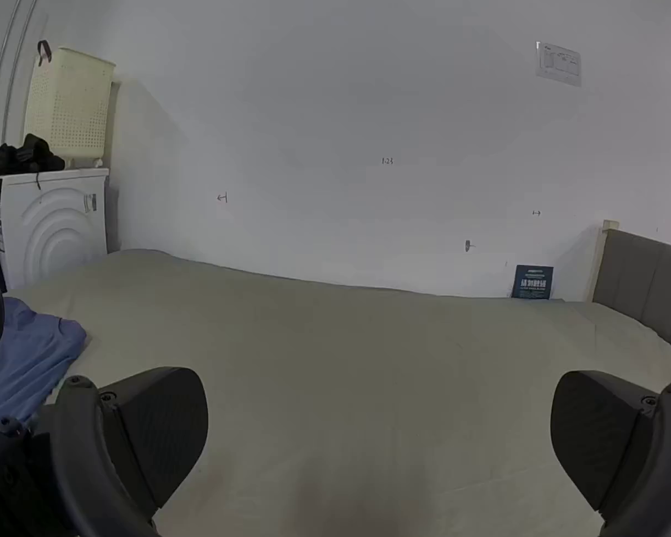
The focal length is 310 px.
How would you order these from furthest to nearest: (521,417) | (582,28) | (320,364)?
(582,28) > (320,364) > (521,417)

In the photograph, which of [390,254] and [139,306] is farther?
[390,254]

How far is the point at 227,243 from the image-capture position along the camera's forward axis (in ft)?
4.100

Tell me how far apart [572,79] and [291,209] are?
1265 millimetres

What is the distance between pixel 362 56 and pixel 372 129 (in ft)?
0.943

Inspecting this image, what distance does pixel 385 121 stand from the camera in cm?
102.1

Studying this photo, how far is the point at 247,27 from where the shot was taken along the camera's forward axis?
3.247 ft

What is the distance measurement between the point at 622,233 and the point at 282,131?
54.07 inches

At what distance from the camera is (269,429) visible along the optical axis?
18.11 inches

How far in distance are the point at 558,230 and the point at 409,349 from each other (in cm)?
83.4

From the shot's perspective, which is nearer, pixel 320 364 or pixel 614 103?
pixel 320 364

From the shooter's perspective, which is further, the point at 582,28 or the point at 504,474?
the point at 582,28

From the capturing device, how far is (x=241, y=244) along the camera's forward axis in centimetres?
124.0

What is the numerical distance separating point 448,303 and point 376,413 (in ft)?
2.022

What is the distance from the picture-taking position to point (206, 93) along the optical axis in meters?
1.094

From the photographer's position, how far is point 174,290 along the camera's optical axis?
36.25 inches

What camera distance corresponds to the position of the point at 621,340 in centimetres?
63.3

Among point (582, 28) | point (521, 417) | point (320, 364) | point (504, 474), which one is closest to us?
point (504, 474)

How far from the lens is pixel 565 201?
979mm

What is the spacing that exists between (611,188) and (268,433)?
1451 millimetres

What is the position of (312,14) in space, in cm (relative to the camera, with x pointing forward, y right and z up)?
(93.9, -12.7, 96.8)

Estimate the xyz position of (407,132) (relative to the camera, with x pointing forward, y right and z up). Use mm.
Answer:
(1019, 251, 485)

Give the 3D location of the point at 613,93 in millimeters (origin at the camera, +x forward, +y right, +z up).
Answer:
(800, 1163, 704)
